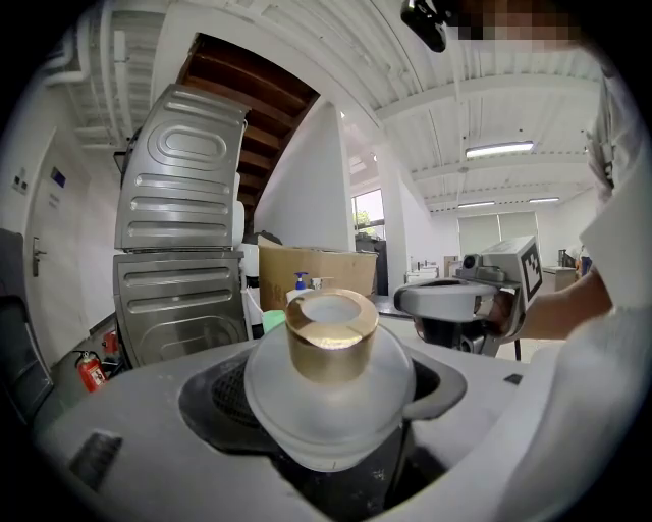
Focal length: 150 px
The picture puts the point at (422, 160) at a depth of 8 ft.
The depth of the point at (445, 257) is 17 ft.
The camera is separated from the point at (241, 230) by 2 ft.
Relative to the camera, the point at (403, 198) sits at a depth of 6 ft.
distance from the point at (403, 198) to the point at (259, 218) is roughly 7 ft
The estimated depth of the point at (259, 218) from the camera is 7 ft.
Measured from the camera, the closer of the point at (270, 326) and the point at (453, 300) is the point at (453, 300).
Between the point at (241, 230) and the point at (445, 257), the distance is 23 ft.
